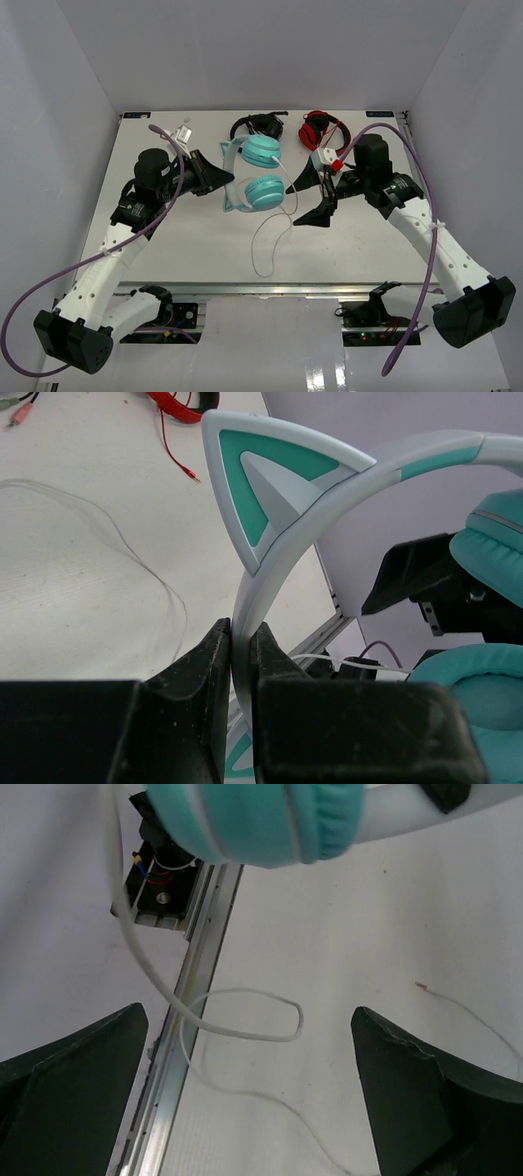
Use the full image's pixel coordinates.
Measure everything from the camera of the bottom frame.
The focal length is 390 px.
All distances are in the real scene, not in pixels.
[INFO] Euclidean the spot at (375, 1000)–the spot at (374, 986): 19 millimetres
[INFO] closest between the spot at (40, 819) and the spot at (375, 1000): the spot at (375, 1000)
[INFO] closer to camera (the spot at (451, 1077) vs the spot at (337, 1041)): the spot at (451, 1077)
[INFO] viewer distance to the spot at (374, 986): 477 millimetres
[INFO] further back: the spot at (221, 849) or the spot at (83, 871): the spot at (83, 871)
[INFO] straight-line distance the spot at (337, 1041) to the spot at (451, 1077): 368 millimetres
